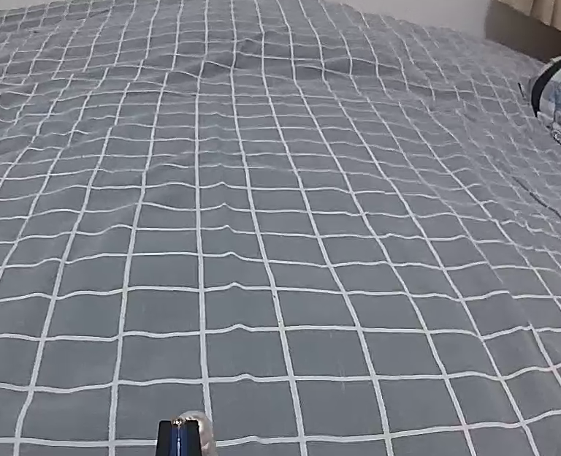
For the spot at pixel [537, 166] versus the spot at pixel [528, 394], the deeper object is the spot at pixel [537, 166].
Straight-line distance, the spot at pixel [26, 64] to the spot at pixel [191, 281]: 62 cm.
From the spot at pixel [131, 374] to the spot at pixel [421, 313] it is 20 cm.
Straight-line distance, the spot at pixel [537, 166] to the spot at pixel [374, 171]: 32 cm.
